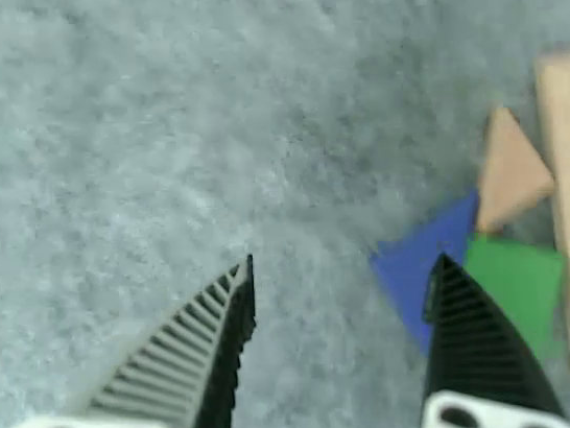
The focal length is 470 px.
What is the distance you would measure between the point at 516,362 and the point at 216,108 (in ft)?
0.436

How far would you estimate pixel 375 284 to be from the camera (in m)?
0.183

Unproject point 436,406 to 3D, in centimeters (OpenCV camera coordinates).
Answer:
(2.4, 3.1, 7.6)

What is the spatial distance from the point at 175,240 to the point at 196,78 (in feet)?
0.204

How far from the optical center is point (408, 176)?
179 mm

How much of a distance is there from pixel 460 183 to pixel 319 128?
5.8cm

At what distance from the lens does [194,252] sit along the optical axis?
0.185 meters

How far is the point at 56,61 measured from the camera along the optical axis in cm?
17.9

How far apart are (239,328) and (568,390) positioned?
15.0 cm

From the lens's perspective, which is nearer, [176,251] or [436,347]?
[436,347]

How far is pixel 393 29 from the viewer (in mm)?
174

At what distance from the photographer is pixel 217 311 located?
107 mm

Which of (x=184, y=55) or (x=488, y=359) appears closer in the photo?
(x=488, y=359)

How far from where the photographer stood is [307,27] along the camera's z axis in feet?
0.574

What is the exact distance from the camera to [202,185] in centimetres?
18.1

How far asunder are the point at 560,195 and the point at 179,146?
0.466 feet

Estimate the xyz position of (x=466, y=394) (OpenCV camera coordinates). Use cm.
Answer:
(3.1, 3.1, 8.1)

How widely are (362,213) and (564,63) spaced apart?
3.52 inches

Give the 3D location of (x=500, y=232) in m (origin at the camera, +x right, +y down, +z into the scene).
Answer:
(0.083, 0.007, 0.180)

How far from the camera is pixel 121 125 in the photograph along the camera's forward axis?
0.590ft
